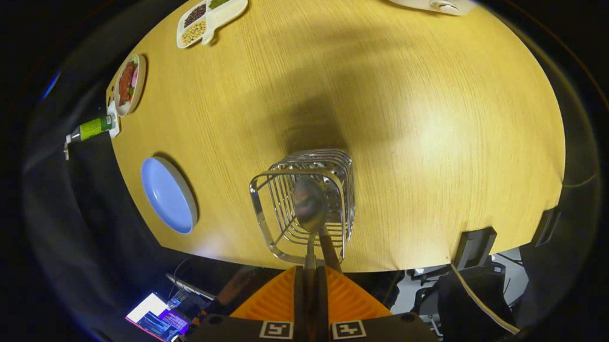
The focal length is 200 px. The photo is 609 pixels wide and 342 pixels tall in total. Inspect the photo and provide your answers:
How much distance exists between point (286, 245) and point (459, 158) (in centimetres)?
29.0

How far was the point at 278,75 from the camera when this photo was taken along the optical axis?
20.8 cm

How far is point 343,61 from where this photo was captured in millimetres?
174

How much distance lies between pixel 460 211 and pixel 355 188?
143 mm

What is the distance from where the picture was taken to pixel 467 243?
0.580 feet

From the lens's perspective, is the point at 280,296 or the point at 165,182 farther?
the point at 165,182

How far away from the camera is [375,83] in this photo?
17.2 centimetres

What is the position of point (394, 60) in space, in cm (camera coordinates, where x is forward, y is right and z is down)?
(15.3, 8.6, -12.9)

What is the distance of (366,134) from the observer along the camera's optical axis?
200 millimetres

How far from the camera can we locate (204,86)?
25.4 centimetres

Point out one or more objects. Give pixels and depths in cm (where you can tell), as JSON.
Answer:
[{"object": "wooden table", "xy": [404, 118], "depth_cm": 17.5}, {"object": "lit screen", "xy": [157, 317]}]

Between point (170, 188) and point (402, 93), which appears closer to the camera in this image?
point (402, 93)

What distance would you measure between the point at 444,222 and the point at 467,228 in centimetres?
4.1

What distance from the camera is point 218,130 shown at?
273mm

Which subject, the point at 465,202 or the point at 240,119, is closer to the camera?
the point at 465,202

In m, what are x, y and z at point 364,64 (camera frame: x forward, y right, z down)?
(0.167, 0.058, -0.126)

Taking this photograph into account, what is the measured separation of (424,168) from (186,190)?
388 mm

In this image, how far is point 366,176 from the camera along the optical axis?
0.718 feet
